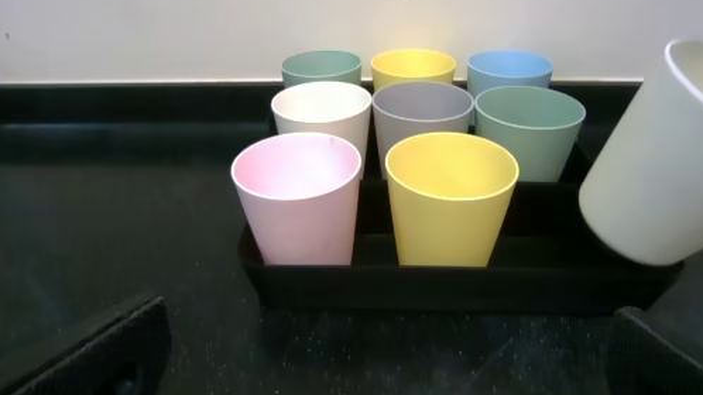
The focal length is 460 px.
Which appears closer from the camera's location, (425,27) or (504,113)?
(504,113)

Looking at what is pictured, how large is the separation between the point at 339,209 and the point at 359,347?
8.3cm

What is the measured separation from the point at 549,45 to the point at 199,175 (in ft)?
1.29

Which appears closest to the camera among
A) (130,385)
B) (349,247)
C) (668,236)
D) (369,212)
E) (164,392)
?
(130,385)

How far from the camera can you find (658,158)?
192mm

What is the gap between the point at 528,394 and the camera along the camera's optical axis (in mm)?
240

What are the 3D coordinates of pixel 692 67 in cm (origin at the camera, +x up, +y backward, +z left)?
(6.2, -20.9, -16.1)

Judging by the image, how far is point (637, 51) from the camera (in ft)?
1.59

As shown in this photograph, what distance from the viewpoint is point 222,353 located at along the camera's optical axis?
27.1 centimetres

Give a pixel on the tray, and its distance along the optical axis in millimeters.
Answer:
(458, 285), 266 millimeters

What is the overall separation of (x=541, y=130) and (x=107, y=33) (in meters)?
0.47

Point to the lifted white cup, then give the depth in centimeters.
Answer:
(698,158), 17.7 centimeters

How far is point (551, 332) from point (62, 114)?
22.26 inches

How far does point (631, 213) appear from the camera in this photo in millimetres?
214

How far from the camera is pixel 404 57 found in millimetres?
480

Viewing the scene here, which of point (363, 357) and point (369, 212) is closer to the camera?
point (363, 357)

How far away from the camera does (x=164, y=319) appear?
0.10 metres

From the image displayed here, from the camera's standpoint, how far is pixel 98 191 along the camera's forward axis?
1.404 feet

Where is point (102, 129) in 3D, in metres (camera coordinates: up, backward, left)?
(0.081, -0.546, 0.295)
